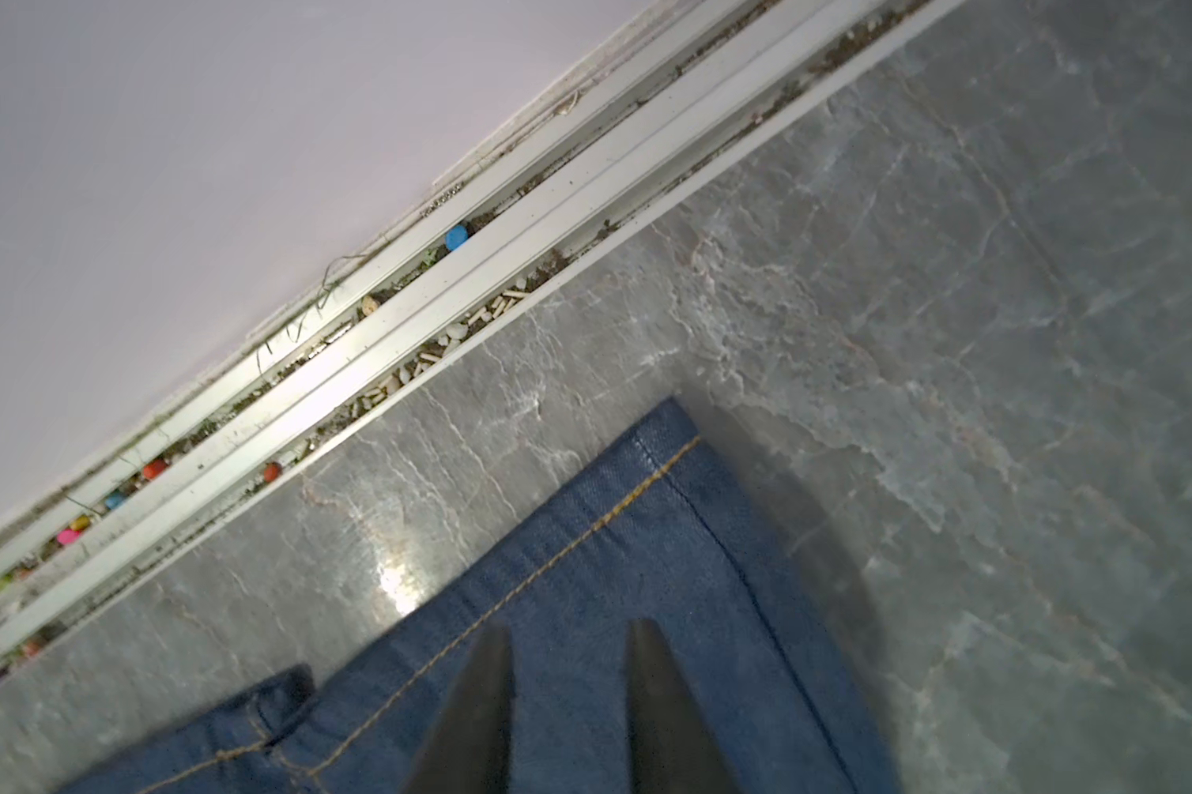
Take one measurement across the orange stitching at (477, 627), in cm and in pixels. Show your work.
Real size ≈ 16.1 cm
Edges: (309, 775), (698, 435)
Size in the image = √((698 - 309)² + (775 - 435)²) = 517 px
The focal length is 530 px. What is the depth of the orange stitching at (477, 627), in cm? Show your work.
Distance = focal length · real size / size in the image = 530 · 16.1 / 517 = 16.5 cm
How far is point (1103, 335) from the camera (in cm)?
13.9
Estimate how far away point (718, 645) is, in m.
0.146
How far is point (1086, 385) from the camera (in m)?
0.139
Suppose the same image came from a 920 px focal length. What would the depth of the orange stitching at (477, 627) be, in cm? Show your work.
Distance = focal length · real size / size in the image = 920 · 16.1 / 517 = 28.6 cm
